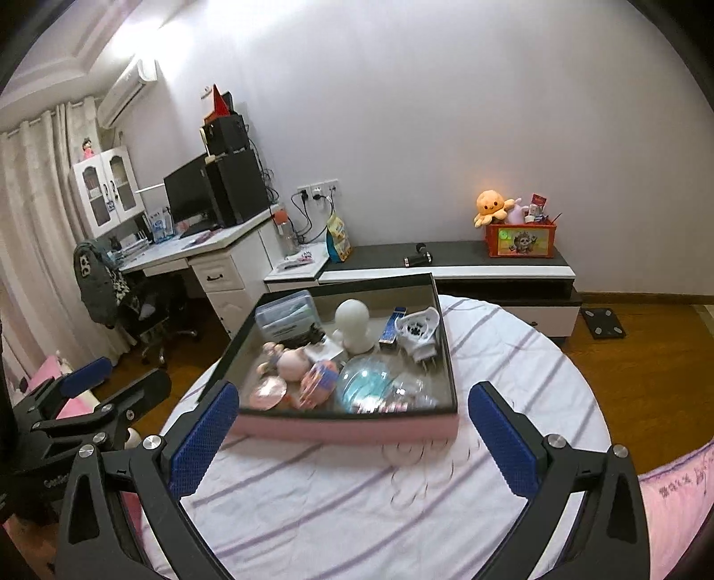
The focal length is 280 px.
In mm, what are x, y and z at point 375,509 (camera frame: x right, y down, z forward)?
(21, 178, 192)

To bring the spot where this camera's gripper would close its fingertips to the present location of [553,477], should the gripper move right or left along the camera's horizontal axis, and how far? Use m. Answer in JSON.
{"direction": "right", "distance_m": 0.053}

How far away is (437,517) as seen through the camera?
17.1cm

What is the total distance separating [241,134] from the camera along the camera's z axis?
45.78 inches

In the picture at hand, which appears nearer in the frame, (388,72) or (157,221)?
(388,72)

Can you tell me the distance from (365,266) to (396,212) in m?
0.347

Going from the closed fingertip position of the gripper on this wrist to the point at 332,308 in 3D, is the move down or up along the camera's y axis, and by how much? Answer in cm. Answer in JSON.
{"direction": "up", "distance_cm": 3.1}

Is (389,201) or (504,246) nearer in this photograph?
(504,246)

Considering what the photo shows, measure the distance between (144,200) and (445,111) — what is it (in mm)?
2412

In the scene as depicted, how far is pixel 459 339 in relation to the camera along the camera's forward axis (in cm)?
34.3

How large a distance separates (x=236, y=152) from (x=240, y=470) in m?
1.396

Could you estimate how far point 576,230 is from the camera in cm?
105.5

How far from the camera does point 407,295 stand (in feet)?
1.339

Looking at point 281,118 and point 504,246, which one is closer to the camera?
point 504,246

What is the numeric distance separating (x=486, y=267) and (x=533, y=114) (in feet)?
2.666

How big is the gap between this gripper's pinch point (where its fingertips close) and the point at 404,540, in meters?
0.164

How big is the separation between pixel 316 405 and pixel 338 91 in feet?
4.547

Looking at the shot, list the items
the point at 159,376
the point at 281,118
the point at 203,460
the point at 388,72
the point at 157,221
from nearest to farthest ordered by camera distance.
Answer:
the point at 203,460, the point at 159,376, the point at 388,72, the point at 281,118, the point at 157,221

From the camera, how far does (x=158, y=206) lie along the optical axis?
1.789 meters

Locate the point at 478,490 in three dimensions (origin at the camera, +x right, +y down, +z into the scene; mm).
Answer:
(110, 160, 180)

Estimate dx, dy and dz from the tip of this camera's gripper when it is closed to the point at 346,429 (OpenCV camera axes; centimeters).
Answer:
(-0.6, 7.8, 10.7)

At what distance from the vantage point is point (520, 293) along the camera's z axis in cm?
101.3

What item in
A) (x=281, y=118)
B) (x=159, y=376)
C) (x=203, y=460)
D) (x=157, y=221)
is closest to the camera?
(x=203, y=460)

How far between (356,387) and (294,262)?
1.119m

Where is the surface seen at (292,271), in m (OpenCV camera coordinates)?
(-0.289, -0.172, 1.338)

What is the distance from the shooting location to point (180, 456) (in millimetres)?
62

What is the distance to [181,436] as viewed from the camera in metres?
0.068
